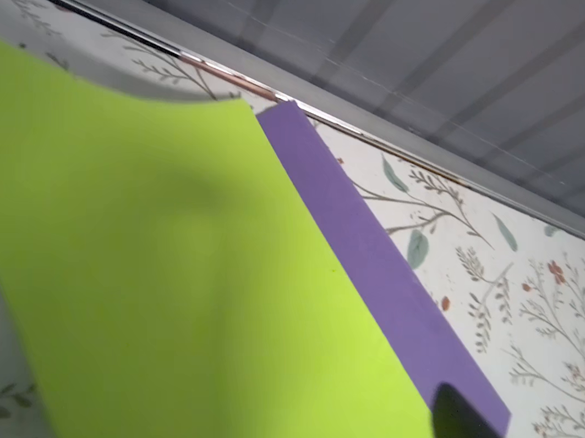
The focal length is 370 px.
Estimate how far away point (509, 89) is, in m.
0.263
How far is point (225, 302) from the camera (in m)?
0.154
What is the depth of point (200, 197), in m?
0.168
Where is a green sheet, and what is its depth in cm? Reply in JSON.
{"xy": [169, 263], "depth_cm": 14.9}
